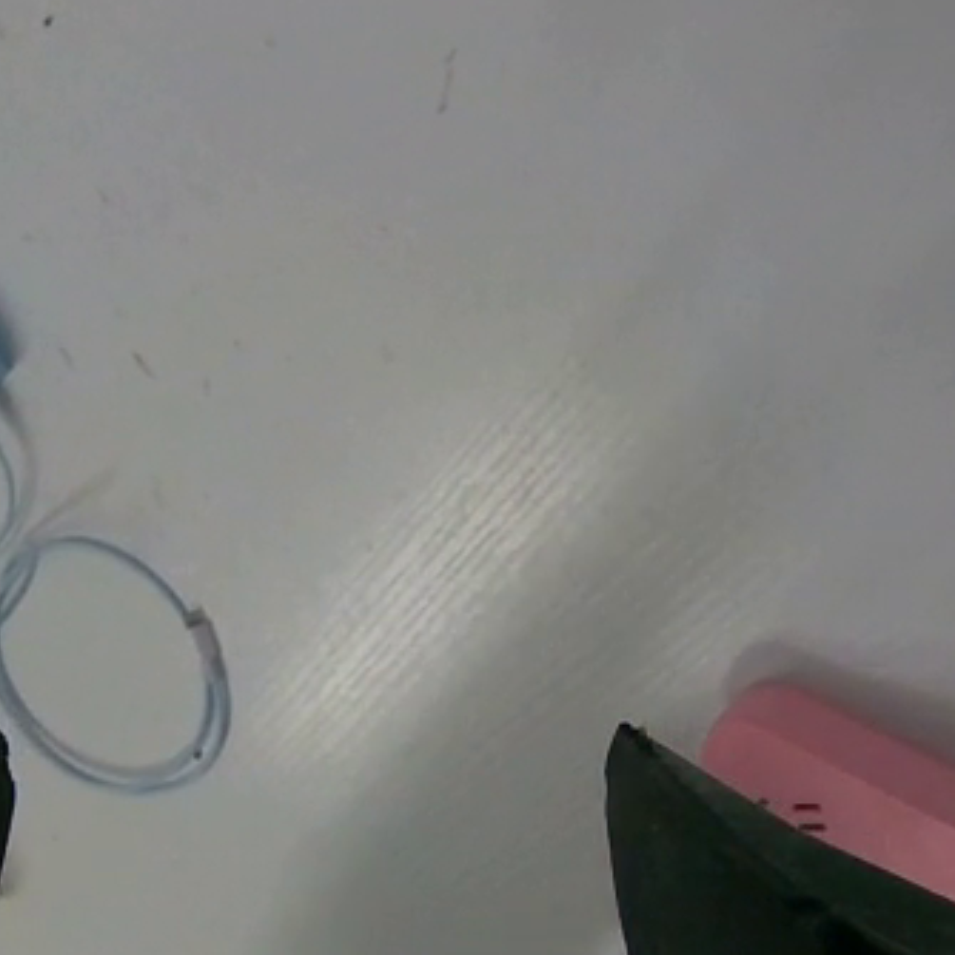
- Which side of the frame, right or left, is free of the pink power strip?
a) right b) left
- b) left
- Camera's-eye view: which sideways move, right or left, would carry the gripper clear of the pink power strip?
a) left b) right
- a) left
